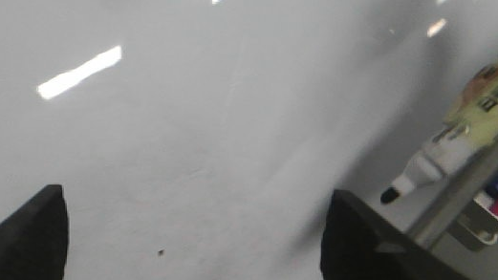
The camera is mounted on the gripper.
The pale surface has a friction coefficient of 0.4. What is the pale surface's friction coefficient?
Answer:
It is 0.4.
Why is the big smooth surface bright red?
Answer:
It isn't red; it's greyish white.
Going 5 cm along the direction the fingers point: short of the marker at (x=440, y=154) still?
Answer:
Yes.
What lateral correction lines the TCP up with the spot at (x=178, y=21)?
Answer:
Left by 0.7 cm.
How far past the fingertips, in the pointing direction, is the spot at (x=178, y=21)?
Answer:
11.9 cm.
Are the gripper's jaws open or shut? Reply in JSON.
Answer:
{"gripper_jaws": "open"}
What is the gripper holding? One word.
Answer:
Nothing
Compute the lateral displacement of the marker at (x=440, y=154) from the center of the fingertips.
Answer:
Right by 10.2 cm.
